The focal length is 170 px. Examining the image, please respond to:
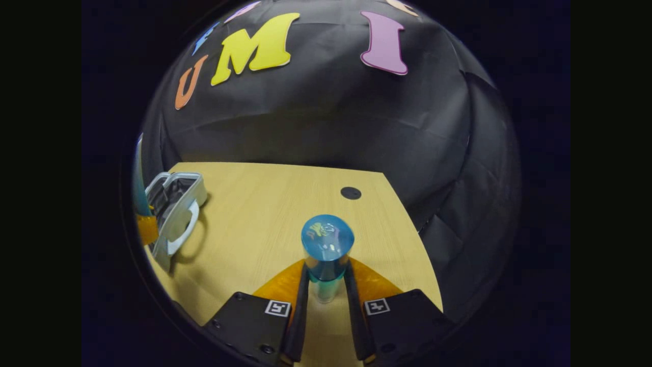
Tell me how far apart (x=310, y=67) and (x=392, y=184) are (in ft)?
1.757

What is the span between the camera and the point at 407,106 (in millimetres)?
408

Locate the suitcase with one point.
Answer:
(175, 213)

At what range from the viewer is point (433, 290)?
17.0cm

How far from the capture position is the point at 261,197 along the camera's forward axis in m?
0.369

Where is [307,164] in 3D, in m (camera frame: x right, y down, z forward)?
(-0.065, -0.086, 0.543)

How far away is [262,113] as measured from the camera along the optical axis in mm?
431

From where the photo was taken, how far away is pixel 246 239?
0.255m

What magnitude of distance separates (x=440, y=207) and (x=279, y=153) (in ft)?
2.605

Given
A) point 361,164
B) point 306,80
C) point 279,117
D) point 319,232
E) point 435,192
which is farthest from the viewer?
point 435,192

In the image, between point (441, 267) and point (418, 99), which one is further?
point (441, 267)

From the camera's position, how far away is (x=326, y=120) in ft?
1.466

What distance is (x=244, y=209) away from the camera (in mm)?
325

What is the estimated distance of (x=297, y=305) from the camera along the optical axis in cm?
7.0

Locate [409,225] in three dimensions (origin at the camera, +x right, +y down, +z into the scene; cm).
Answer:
(18.0, 9.4, 31.5)

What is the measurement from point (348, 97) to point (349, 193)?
12.29 inches

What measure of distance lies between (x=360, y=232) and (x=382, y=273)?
0.102 m

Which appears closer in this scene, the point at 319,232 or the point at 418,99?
the point at 319,232

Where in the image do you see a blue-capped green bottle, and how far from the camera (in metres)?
(326, 255), 0.085 metres
